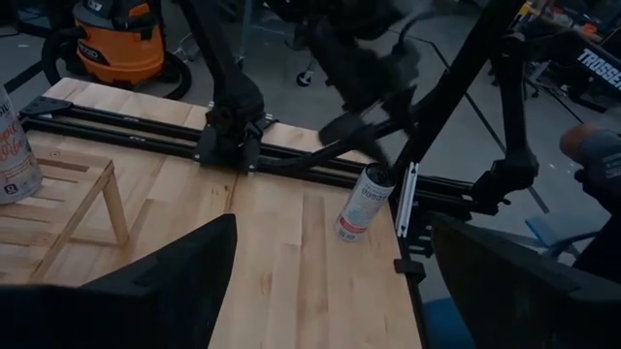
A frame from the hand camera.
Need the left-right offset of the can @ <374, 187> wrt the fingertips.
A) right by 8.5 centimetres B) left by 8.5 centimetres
A
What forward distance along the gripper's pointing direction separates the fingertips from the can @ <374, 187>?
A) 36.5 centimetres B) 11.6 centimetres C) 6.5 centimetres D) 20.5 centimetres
A
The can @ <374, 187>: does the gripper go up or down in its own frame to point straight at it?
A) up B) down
B
